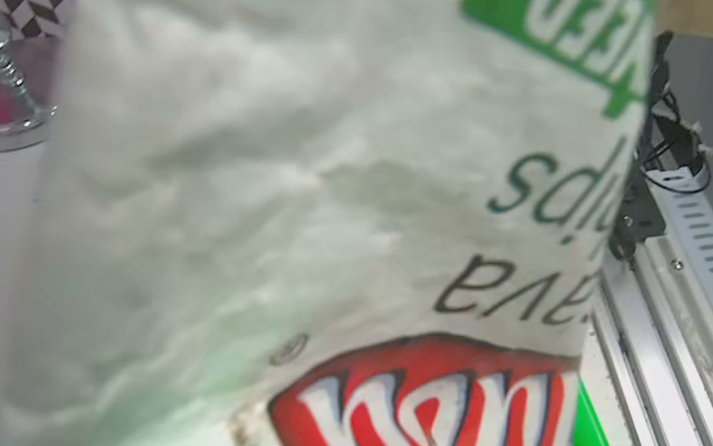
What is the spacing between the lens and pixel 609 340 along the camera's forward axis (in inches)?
17.18

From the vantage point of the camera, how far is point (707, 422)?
397 mm

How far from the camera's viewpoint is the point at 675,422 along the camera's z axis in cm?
39.9

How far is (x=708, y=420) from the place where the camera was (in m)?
0.40
